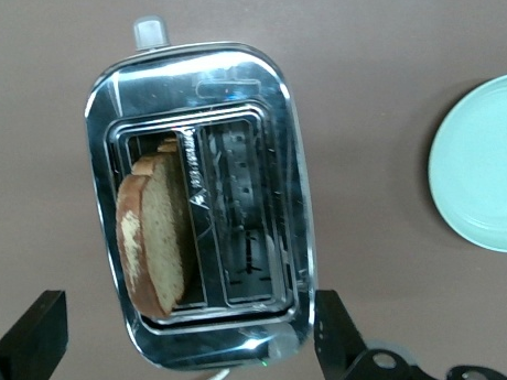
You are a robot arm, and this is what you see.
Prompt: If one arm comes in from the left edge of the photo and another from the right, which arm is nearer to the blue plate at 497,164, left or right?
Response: right

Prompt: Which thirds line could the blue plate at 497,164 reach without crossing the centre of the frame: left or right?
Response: right

